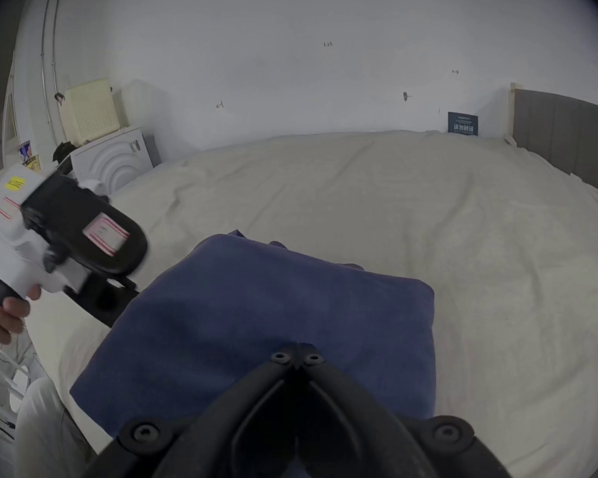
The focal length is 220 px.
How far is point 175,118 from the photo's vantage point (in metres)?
1.138

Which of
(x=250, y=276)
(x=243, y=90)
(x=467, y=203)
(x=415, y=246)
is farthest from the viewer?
(x=243, y=90)

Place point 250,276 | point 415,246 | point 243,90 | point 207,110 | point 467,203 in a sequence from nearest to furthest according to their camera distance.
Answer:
point 250,276, point 415,246, point 467,203, point 243,90, point 207,110

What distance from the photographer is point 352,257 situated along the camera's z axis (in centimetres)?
21.0

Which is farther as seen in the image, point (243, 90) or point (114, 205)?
point (243, 90)

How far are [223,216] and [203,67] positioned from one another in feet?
3.923

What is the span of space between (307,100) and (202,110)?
0.640 metres

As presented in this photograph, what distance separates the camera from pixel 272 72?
891mm

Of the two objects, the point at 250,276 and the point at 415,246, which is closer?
the point at 250,276

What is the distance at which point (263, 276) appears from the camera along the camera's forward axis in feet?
0.459

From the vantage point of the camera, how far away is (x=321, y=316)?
0.125 meters

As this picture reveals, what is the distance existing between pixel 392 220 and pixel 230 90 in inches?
46.77

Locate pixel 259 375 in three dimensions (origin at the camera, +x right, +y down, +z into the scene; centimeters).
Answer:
(-1.5, 5.3, 7.3)

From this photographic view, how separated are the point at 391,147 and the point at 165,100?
1407 mm

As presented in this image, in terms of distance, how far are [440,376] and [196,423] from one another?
143 millimetres

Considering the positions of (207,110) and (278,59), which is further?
(207,110)

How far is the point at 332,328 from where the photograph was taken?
4.72 inches

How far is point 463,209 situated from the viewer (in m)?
0.246

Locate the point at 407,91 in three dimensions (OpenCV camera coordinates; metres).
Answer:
(0.509, -0.697, 0.792)

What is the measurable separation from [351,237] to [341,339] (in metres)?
0.140

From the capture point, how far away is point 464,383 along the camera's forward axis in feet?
0.309

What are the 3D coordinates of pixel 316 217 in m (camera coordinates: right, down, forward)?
(0.023, -0.028, 0.282)

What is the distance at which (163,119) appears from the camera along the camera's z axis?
3.786ft
